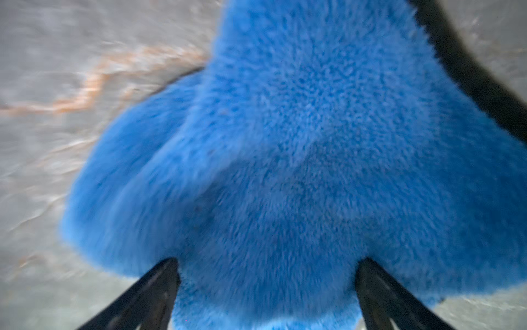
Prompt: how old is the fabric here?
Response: Can't tell its age from a photo.

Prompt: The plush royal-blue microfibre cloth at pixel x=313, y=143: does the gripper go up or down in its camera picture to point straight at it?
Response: In the picture, up.

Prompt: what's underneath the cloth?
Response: The cloth is lying on a grey stone-look surface with some orange-brown veining.

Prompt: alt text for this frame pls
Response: A fuzzy blue cloth lies crumpled on a grey, veined surface, with two dark gripper fingers at the bottom edge.

